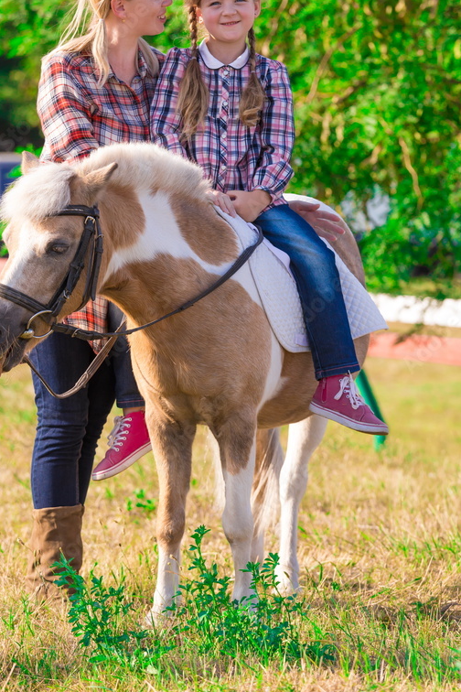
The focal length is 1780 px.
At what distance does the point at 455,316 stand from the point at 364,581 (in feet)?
22.1

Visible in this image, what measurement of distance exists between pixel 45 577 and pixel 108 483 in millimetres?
3680

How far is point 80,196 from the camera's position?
5.76 m

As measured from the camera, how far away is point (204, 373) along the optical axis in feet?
21.1

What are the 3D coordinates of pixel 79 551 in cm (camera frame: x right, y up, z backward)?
(-65, -88, -766)

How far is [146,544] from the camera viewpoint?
8840 millimetres

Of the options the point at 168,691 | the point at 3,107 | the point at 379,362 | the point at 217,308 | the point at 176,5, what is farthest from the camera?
the point at 3,107

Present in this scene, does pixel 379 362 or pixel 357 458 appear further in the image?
pixel 379 362

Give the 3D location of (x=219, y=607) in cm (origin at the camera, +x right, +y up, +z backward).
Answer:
(-4, -95, -649)

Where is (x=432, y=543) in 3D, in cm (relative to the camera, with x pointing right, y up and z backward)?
(99, -97, -874)

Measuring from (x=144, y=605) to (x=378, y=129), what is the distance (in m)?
5.00

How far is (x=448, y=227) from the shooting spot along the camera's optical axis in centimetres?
1223

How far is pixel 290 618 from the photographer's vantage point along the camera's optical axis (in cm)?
667

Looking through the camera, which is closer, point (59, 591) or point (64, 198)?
point (64, 198)

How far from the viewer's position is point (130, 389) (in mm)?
7583

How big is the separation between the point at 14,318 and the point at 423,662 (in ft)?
5.71

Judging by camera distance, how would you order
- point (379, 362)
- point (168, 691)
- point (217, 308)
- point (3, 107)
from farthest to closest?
point (3, 107), point (379, 362), point (217, 308), point (168, 691)

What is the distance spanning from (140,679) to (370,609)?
1.78m

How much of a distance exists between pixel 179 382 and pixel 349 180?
259 inches

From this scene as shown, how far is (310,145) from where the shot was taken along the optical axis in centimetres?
1260

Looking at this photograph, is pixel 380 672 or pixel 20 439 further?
pixel 20 439

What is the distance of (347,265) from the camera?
8463 mm

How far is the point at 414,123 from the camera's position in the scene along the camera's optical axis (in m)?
11.9
